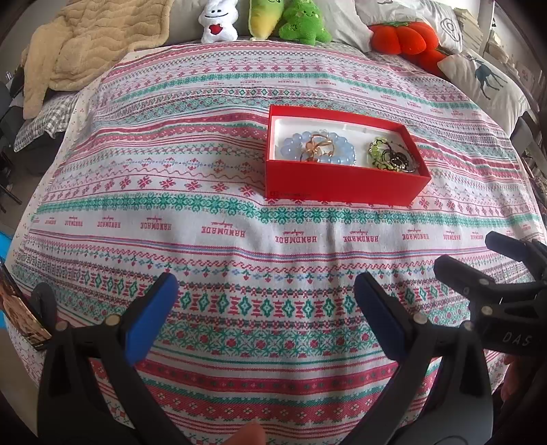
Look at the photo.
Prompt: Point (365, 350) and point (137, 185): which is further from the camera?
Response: point (137, 185)

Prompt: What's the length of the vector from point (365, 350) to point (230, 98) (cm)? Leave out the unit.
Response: 35.7

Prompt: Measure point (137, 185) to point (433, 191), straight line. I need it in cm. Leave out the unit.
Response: 38.5

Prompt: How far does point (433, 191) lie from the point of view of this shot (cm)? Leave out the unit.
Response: 22.9

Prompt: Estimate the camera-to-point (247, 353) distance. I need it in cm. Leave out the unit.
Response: 13.8

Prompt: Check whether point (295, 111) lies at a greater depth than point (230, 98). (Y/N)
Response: N

